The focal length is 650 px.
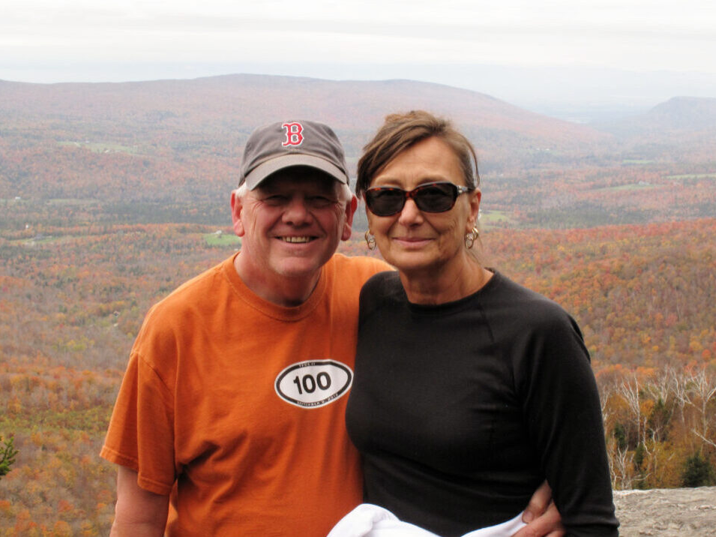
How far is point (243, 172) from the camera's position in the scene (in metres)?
3.02

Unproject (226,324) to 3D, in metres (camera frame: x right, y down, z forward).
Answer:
(-0.59, 0.25, 2.93)

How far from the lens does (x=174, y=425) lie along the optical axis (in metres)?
2.86

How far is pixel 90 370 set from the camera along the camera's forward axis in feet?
203

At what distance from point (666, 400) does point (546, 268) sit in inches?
1602

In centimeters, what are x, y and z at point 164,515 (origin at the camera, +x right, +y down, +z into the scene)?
(-88, 112, 296)

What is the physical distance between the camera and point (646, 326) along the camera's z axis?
61.1m

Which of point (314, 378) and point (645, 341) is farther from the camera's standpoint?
point (645, 341)

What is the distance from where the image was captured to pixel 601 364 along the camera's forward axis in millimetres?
52489

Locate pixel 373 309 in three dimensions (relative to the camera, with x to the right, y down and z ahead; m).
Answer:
(0.08, 0.20, 3.13)

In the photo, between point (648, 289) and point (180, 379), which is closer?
point (180, 379)

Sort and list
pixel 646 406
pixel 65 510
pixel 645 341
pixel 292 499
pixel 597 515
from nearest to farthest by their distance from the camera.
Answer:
pixel 597 515
pixel 292 499
pixel 646 406
pixel 65 510
pixel 645 341

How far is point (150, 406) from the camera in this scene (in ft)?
9.13

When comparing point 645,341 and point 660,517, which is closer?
point 660,517

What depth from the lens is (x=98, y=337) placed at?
75.0m

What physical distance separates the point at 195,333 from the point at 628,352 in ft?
194

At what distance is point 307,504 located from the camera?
9.47 ft

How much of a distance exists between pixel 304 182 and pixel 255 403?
100 cm

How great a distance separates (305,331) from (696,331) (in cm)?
6456

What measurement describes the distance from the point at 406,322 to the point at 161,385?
1096mm

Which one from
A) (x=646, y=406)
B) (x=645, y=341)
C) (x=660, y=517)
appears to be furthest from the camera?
(x=645, y=341)

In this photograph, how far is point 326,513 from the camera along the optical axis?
2.91 m

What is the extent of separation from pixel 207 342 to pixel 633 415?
121 ft
